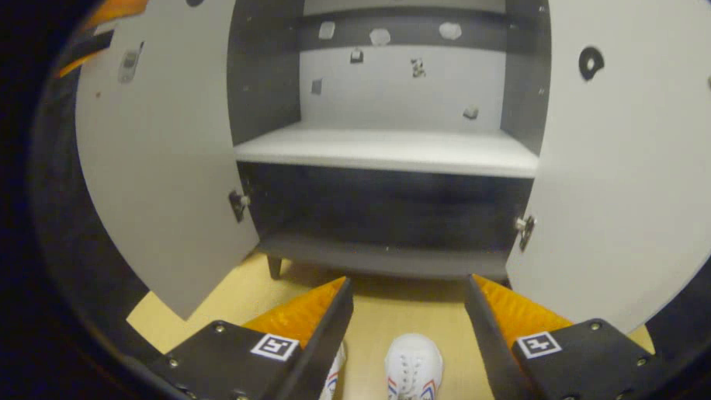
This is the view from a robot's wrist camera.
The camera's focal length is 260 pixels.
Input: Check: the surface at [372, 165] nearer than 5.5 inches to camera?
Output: no
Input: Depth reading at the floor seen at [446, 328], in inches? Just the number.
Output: 16.0
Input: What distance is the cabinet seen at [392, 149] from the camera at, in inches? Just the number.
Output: 14.5
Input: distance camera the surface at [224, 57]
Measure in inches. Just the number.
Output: 11.9
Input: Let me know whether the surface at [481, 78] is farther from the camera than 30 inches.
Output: no
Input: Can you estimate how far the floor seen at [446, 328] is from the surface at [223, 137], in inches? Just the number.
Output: 22.0
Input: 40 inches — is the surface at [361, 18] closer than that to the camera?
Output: yes
